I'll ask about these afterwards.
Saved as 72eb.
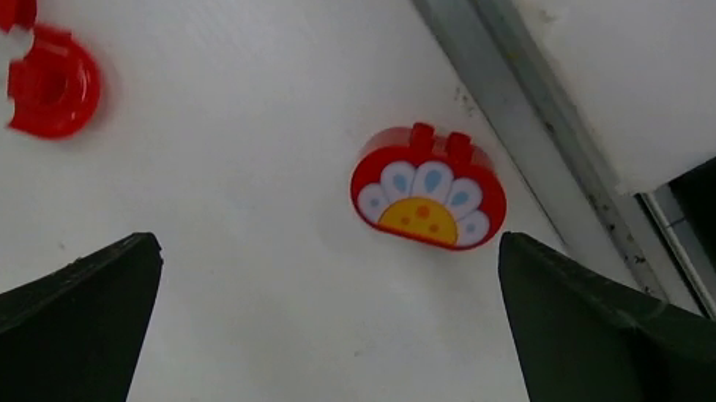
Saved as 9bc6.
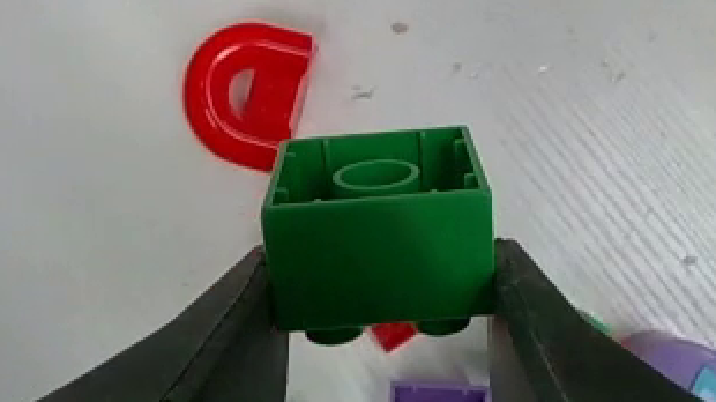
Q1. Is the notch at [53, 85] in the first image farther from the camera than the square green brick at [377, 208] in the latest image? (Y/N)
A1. Y.

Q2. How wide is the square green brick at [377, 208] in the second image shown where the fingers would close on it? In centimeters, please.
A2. 3.2

